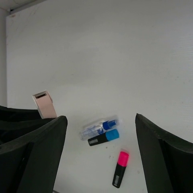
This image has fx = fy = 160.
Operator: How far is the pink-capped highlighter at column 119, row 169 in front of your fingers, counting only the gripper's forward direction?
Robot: 5 cm
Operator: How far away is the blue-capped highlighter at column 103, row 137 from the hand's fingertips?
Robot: 31 cm
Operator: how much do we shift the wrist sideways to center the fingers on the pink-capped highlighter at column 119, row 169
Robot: right 4 cm
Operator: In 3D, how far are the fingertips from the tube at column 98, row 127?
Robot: 30 cm
